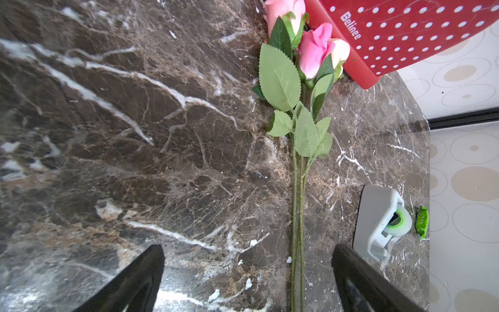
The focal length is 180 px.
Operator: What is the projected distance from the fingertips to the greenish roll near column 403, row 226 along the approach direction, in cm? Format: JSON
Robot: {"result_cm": 14.4}
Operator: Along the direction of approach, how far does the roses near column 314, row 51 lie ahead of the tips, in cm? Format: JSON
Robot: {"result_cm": 18.2}
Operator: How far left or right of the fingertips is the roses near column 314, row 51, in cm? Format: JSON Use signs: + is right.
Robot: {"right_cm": 8.3}
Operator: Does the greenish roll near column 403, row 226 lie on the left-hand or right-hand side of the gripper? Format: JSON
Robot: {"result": "right"}
